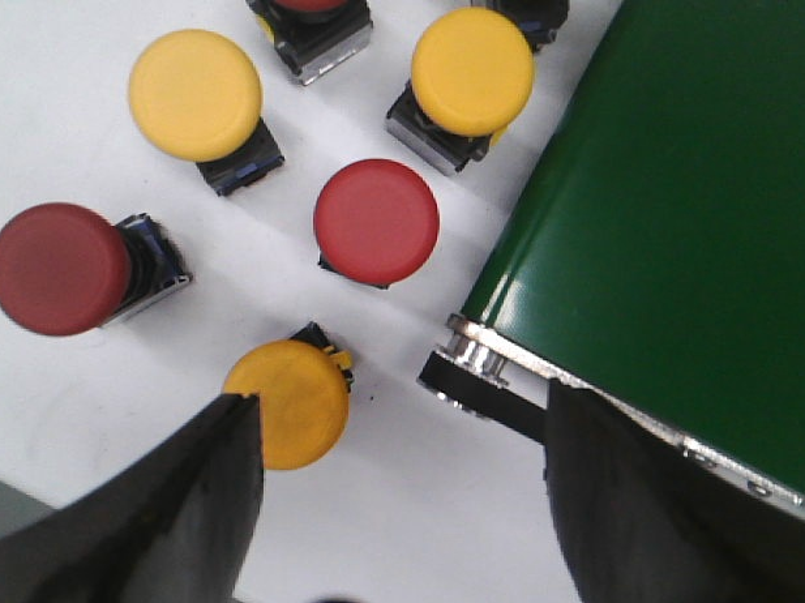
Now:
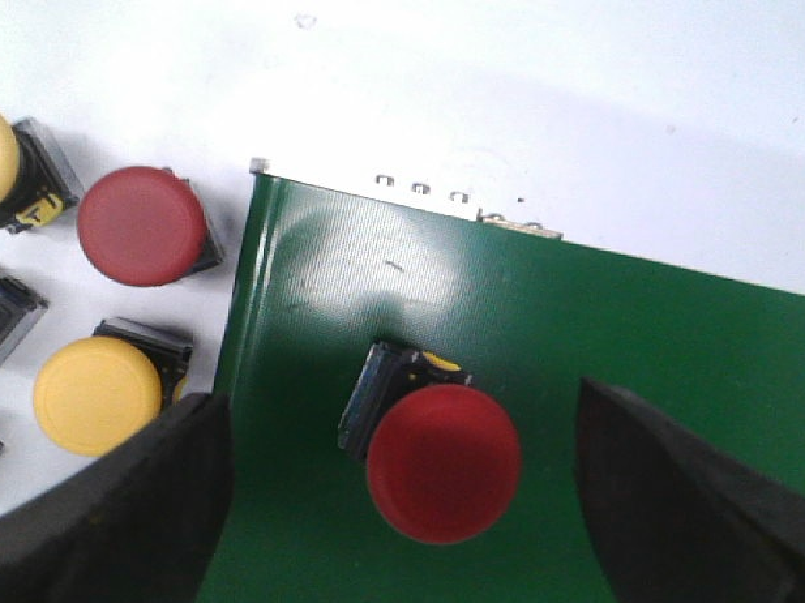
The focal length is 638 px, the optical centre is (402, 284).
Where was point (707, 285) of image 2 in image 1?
out of view
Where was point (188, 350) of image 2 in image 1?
hidden
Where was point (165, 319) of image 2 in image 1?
hidden
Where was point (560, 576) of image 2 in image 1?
out of view
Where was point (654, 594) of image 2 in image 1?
on the gripper
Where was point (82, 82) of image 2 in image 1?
out of view
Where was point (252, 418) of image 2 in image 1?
[608, 149]
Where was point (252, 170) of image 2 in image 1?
out of view
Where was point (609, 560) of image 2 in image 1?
on the gripper
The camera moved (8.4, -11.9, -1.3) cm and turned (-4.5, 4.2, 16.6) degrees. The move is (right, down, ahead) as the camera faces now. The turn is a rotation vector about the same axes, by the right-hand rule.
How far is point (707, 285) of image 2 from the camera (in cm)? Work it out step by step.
Match in image 1: out of view, so can't triangulate
Depth ≈ 24.4 cm
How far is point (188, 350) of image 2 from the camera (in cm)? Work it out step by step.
Match in image 1: hidden, so can't triangulate
Depth ≈ 26.0 cm
